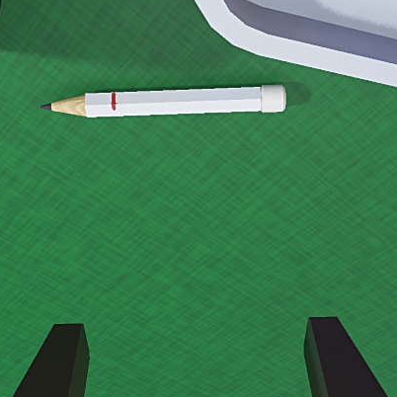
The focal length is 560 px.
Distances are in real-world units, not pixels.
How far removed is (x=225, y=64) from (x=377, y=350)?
0.20 m

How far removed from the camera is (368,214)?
9.96 inches

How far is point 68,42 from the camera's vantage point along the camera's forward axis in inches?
7.94

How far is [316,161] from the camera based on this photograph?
9.23 inches

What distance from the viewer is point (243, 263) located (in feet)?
0.90

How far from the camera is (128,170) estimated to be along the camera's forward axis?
0.782ft

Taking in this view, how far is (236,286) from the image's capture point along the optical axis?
0.935 ft

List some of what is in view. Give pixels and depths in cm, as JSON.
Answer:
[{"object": "pencil", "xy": [174, 102], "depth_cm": 20.6}]

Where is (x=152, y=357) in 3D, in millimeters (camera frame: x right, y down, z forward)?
(-26, 91, 324)

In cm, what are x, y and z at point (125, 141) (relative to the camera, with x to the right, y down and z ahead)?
(-3.0, -2.3, 22.9)

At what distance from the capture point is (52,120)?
22.3 cm

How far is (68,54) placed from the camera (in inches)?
8.06
